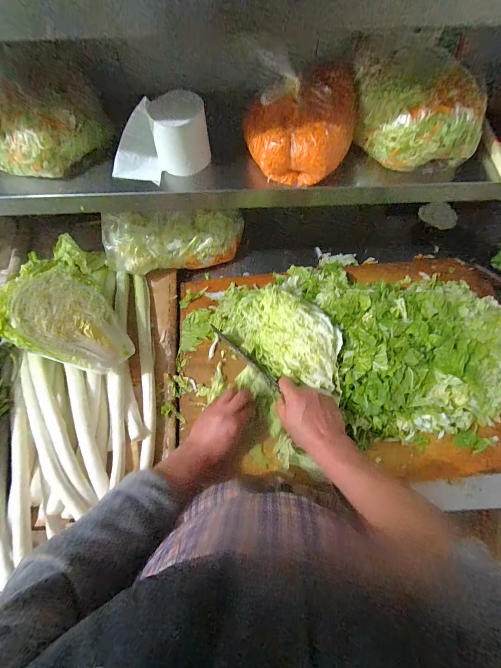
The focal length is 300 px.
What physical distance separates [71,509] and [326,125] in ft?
2.409

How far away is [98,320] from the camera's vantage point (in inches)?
21.72

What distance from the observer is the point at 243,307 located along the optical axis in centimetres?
59.6

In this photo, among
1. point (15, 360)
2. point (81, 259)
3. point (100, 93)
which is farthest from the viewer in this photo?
point (81, 259)

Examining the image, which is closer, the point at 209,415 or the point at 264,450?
the point at 209,415

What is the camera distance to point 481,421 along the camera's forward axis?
58.1cm

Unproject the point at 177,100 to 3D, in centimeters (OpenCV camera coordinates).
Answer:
(-11.3, -36.2, 46.2)

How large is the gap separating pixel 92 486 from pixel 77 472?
0.035 meters

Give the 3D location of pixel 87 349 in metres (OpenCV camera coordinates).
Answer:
(-0.279, 0.026, 0.510)

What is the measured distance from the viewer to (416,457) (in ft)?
1.861

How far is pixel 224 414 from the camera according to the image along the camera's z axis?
0.507 meters

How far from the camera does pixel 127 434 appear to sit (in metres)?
0.549

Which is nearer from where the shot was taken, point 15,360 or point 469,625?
point 469,625

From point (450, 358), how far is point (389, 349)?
4.50 inches

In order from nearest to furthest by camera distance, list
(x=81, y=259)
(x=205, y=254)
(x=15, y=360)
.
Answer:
(x=15, y=360), (x=81, y=259), (x=205, y=254)

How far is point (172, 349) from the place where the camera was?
649mm

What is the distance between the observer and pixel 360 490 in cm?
38.5

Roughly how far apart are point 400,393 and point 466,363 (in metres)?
0.143

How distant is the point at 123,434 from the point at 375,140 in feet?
2.190

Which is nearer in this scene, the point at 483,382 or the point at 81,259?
the point at 483,382

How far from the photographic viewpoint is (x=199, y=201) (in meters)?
0.662

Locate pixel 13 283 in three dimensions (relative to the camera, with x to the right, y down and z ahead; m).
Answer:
(-0.398, -0.084, 0.500)

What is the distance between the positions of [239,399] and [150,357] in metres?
0.227
